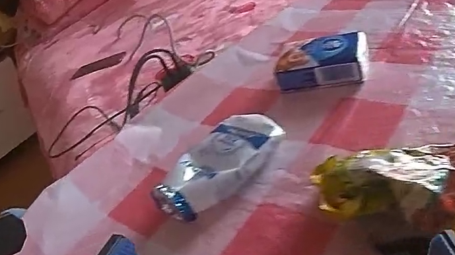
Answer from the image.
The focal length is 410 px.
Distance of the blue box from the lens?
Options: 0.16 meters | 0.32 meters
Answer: 0.32 meters
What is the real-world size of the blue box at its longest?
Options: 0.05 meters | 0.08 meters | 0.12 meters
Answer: 0.08 meters
